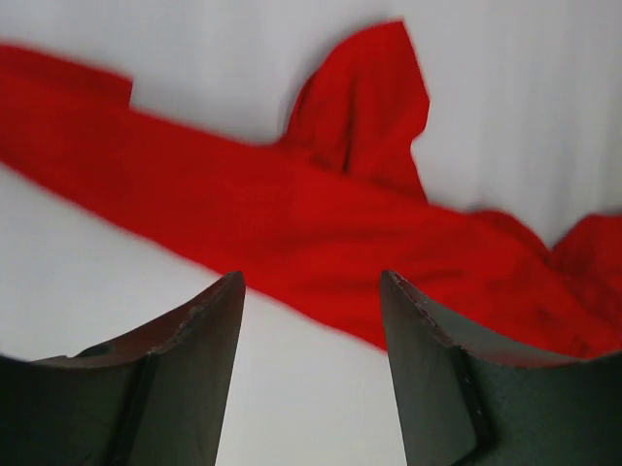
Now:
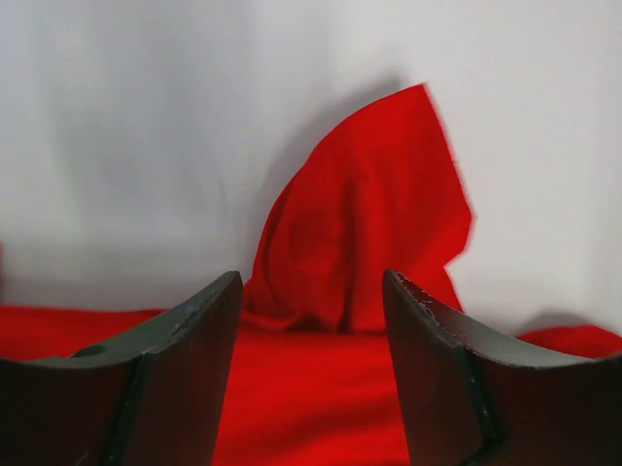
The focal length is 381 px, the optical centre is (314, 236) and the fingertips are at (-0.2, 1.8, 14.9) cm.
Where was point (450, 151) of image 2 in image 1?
[417, 62]
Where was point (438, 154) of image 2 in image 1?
[410, 64]
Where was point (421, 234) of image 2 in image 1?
[396, 115]
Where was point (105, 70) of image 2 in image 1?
out of view
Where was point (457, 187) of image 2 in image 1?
[421, 85]
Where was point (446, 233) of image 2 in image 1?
[412, 116]
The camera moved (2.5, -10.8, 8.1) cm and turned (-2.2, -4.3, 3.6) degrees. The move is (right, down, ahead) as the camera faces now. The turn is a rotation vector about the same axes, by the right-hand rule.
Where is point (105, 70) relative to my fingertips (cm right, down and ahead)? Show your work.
In image 1: out of view, so can't triangulate
Estimated depth ≈ 14.0 cm
Right of the camera ≈ -7.8 cm
Down from the camera ≈ -6.2 cm
From the fingertips = (right, down, depth) − fingertips = (-7.8, -6.2, 14.0) − (-0.2, 1.8, 14.9) = (-7.6, -8.0, -0.9) cm
Between the fingers? no
